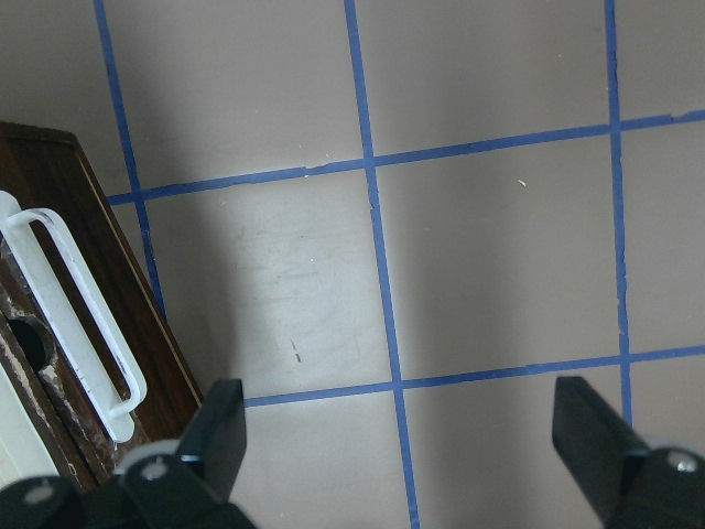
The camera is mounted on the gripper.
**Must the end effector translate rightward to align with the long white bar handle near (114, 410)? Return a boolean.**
False

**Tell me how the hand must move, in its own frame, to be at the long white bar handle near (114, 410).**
Left 19.8 cm, down 11.4 cm, forward 19.6 cm

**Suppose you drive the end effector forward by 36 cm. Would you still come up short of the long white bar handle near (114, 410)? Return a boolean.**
False

